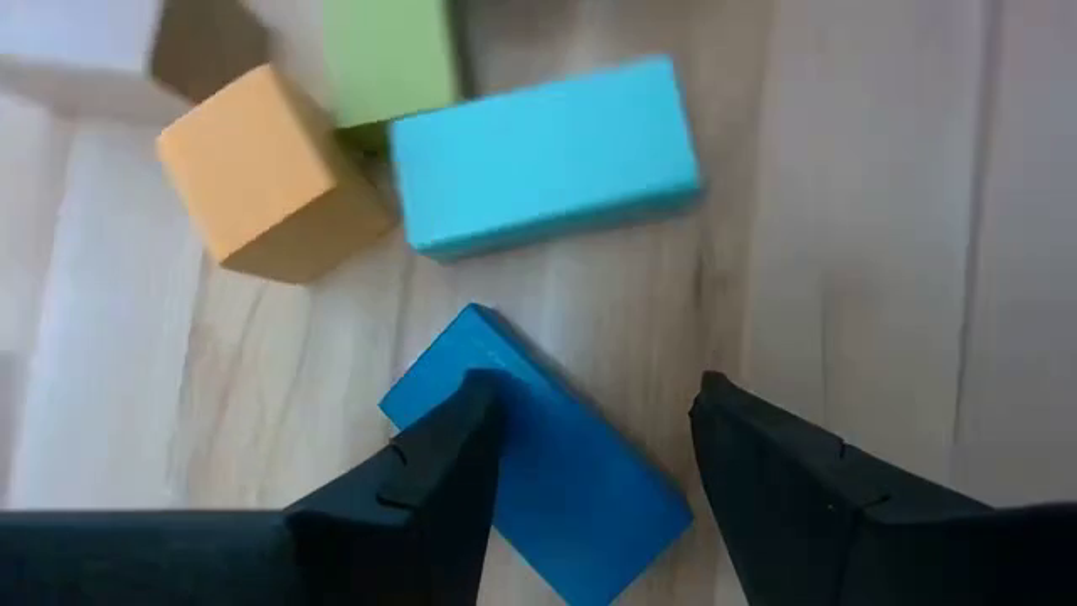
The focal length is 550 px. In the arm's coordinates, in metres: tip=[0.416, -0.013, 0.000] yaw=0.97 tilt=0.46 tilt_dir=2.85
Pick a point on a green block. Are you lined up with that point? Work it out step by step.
Green block: at (391, 61)
Going straight down, the gripper lands at: (593, 403)
Error right in the image ≈ -0.034 m
Error up in the image ≈ 0.063 m
Image right, in the arm's axes = (cos(yaw), sin(yaw)) = (cos(0.97), sin(0.97)) = (0.565, 0.825)
Image up, in the arm's axes = (-sin(yaw), cos(yaw)) = (-0.825, 0.565)
Move = error right × image right + error up × image up = -0.034 × (0.565, 0.825) + 0.063 × (-0.825, 0.565) = (-0.071, 0.008) m
Goal = tip + move = (0.416, -0.013) + (-0.071, 0.008) = (0.345, -0.005) m
Distance to move = √((-0.071)² + 0.008²) = 0.071 m
Lined up (within 0.02 m)? 0.071 ≥ 0.02, so no
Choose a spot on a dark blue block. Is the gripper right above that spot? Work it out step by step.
Dark blue block: at (564, 480)
Going straight down, the gripper lands at: (593, 403)
Error right in the image ≈ -0.004 m
Error up in the image ≈ -0.012 m
Image right, in the arm's axes = (cos(yaw), sin(yaw)) = (cos(0.97), sin(0.97)) = (0.565, 0.825)
Image up, in the arm's axes = (-sin(yaw), cos(yaw)) = (-0.825, 0.565)
Move = error right × image right + error up × image up = -0.004 × (0.565, 0.825) + (-0.012) × (-0.825, 0.565) = (0.008, -0.010) m
Goal = tip + move = (0.416, -0.013) + (0.008, -0.010) = (0.424, -0.023) m
Distance to move = √(0.008² + (-0.010)²) = 0.013 m
Lined up (within 0.02 m)? 0.013 < 0.02, so yes
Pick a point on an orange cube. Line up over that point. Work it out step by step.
Orange cube: at (270, 177)
Going straight down, the gripper lands at: (593, 403)
Error right in the image ≈ -0.050 m
Error up in the image ≈ 0.038 m
Image right, in the arm's axes = (cos(yaw), sin(yaw)) = (cos(0.97), sin(0.97)) = (0.565, 0.825)
Image up, in the arm's axes = (-sin(yaw), cos(yaw)) = (-0.825, 0.565)
Move = error right × image right + error up × image up = -0.050 × (0.565, 0.825) + 0.038 × (-0.825, 0.565) = (-0.060, -0.020) m
Goal = tip + move = (0.416, -0.013) + (-0.060, -0.020) = (0.356, -0.033) m
Distance to move = √((-0.060)² + (-0.020)²) = 0.063 m
Lined up before moving (within 0.02 m)? 0.063 ≥ 0.02, so no
